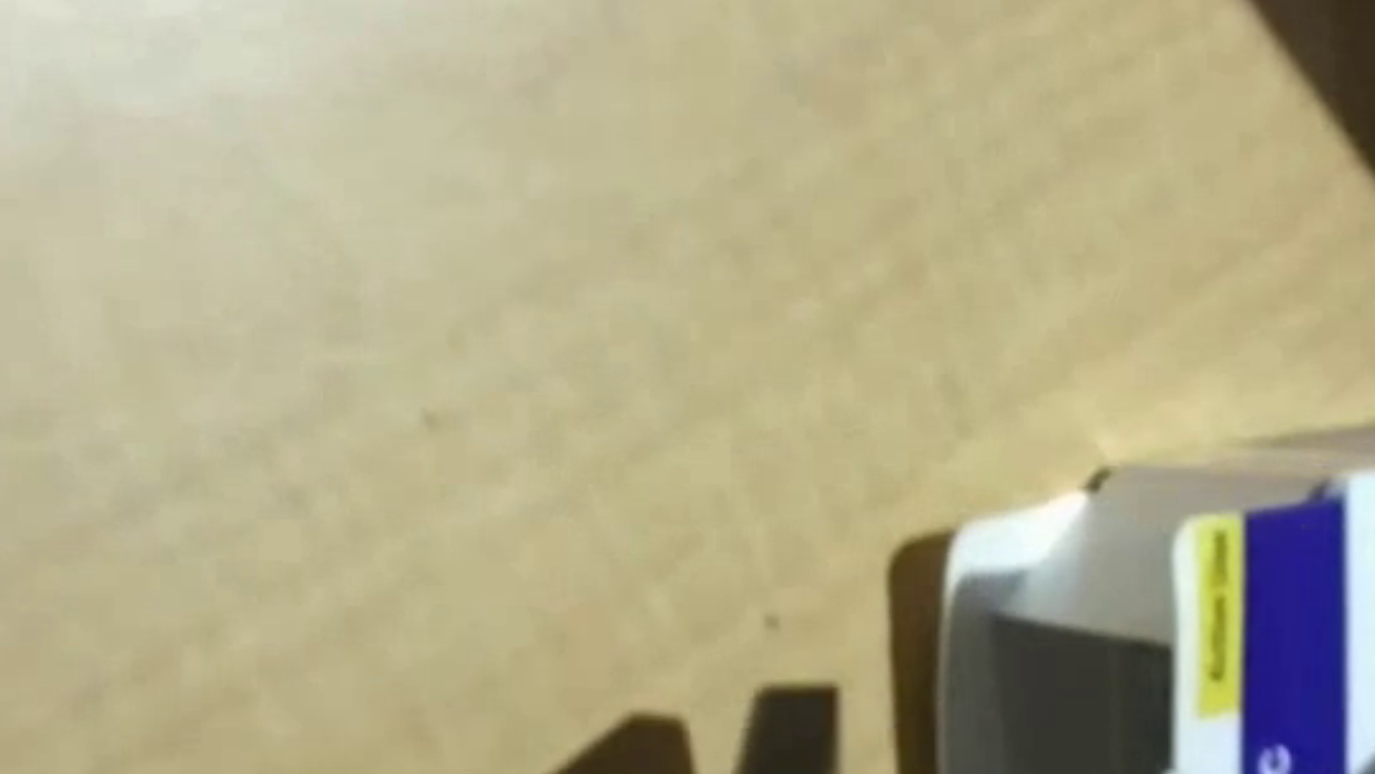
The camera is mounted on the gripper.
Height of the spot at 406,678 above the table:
0.0 cm
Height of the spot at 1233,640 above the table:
3.4 cm
